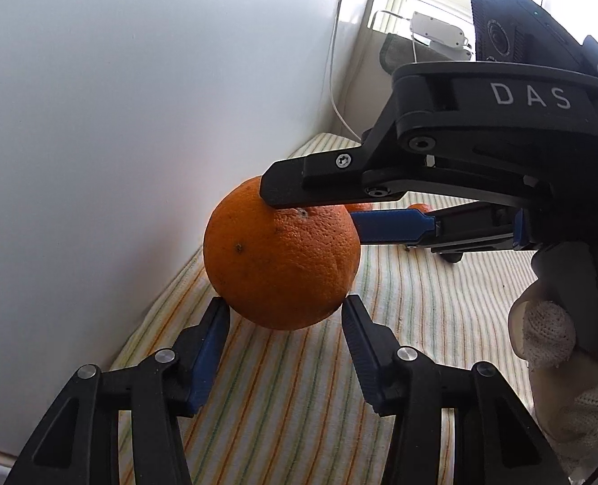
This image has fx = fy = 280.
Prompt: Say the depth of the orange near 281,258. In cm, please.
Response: 10.3

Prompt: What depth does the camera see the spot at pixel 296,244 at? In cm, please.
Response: 10.4

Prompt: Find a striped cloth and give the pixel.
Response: 291,426

